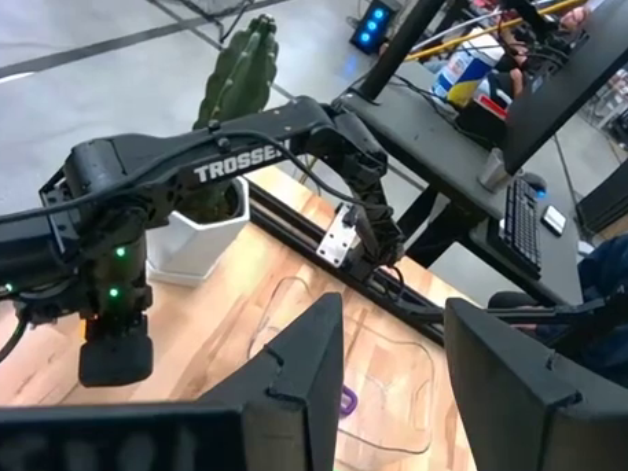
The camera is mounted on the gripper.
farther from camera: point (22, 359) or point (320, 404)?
point (22, 359)

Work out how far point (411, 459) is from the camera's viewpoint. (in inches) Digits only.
24.7

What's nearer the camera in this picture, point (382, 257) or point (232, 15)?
point (382, 257)

